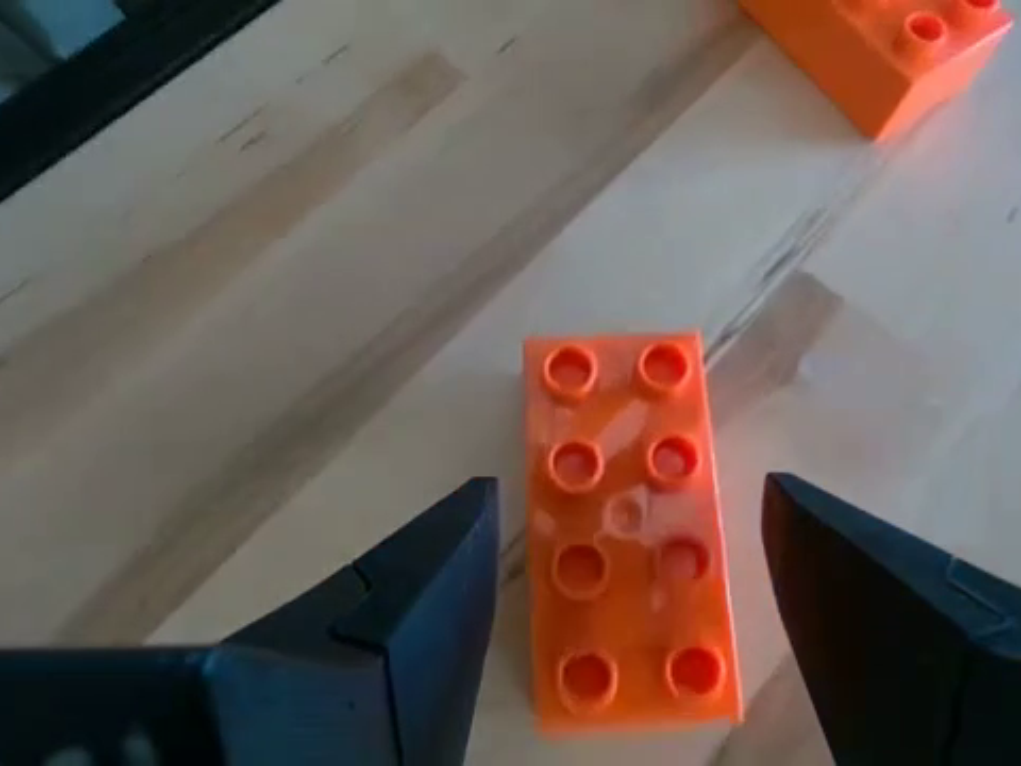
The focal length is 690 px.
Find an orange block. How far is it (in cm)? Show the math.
Pixel: (632, 628)
Edge pixels: (529, 536), (720, 527)
Apparent size = sqrt((720 - 529)**2 + (536 - 527)**2) = 191 px
Physical size ~ 3.2 cm
Depth = focal length * physical size / apparent size = 690 * 3.2 / 191 = 11.6 cm
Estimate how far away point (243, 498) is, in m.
0.129
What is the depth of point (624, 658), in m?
0.110
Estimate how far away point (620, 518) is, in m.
0.118
